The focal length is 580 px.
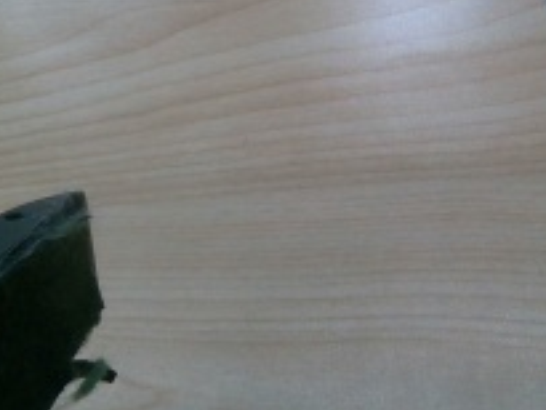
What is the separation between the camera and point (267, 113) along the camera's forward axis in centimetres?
16.4

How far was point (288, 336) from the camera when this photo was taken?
124mm

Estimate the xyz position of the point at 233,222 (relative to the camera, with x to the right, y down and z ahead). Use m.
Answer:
(-0.009, 0.004, 0.144)

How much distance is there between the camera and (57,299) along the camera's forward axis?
8.0 cm

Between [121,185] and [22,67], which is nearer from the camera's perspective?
[121,185]

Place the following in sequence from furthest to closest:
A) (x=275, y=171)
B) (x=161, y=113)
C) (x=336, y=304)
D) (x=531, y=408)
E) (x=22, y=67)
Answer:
1. (x=22, y=67)
2. (x=161, y=113)
3. (x=275, y=171)
4. (x=336, y=304)
5. (x=531, y=408)

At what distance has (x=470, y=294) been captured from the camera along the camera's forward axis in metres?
0.12

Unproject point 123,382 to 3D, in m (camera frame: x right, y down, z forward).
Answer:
(-0.030, 0.036, 0.125)

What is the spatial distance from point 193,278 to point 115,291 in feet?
0.06

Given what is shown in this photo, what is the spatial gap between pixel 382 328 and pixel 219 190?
5.6cm

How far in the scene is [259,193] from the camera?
0.15m

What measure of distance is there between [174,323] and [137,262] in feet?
0.07

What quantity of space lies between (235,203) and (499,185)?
0.07 metres

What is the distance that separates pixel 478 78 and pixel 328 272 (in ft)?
0.24

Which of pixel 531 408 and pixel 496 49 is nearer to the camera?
pixel 531 408

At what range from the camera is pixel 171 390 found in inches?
4.80

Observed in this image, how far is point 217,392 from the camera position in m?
0.12

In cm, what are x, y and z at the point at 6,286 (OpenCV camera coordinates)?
(-3.0, 0.9, 7.0)

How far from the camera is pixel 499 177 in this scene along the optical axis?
13.7 centimetres

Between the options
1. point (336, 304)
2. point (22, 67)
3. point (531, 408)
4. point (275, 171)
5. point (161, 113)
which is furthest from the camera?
point (22, 67)

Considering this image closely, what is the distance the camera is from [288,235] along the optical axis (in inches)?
5.46

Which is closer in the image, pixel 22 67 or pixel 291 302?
pixel 291 302

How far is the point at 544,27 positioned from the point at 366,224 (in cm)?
8.8
